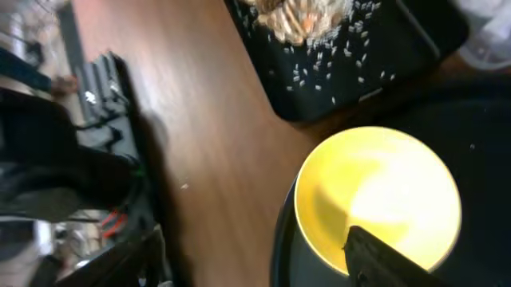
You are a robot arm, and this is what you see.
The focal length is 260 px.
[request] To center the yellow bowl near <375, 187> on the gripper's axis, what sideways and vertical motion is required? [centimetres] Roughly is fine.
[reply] right 11 centimeters, down 7 centimeters
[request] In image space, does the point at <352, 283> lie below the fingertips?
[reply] yes
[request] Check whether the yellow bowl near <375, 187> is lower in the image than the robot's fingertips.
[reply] no
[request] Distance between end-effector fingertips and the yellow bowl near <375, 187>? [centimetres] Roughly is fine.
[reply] 18 centimeters
